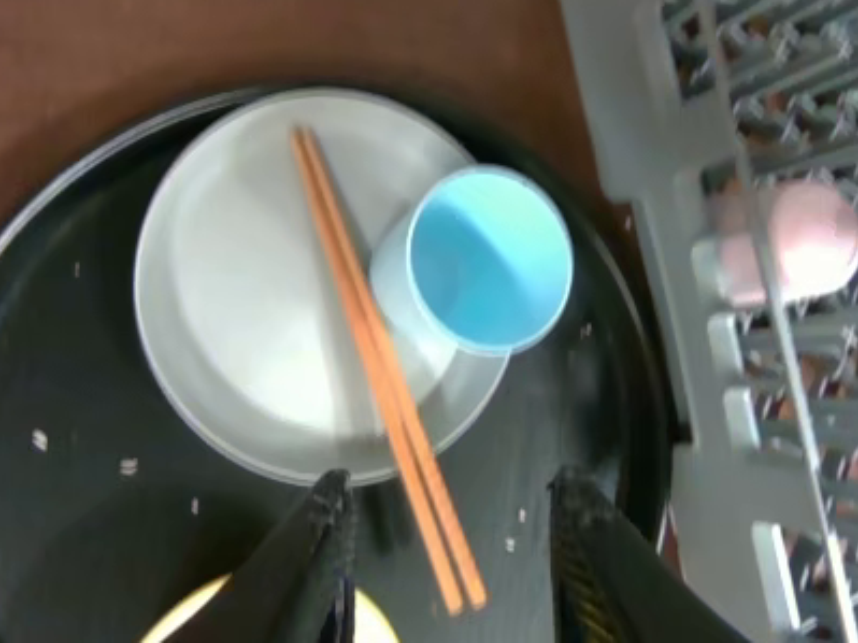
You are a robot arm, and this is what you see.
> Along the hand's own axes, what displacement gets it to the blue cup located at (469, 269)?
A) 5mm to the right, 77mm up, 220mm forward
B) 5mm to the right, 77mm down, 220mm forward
B
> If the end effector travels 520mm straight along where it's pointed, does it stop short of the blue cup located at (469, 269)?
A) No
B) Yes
A
